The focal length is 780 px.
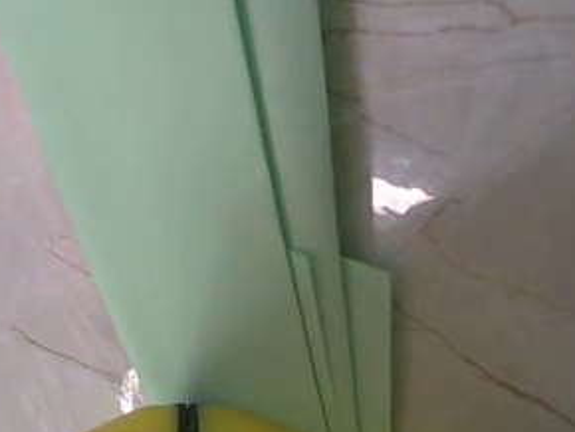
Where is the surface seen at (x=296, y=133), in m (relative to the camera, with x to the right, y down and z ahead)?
(0.001, -0.007, 0.071)

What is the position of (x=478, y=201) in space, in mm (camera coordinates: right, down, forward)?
(15, -1, 63)

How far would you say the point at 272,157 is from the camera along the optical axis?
74mm

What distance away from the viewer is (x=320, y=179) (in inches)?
2.81

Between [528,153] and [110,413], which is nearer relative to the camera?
[528,153]

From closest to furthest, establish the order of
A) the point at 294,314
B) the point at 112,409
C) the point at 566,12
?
the point at 566,12, the point at 294,314, the point at 112,409

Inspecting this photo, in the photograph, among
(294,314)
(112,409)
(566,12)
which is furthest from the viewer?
(112,409)

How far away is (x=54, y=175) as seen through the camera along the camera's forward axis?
0.097 m

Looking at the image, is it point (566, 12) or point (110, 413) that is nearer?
point (566, 12)

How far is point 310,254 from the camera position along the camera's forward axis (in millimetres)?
75

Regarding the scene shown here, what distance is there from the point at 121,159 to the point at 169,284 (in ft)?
0.050

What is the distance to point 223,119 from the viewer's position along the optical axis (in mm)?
75

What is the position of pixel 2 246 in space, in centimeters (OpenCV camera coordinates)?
(-4.3, 0.5, 11.3)

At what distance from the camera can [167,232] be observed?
0.087 m

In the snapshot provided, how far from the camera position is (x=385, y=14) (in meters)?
0.062

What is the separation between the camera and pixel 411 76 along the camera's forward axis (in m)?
0.063

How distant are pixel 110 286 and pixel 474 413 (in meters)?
0.047

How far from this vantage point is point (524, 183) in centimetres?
6.0

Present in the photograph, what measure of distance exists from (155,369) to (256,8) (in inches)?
1.91
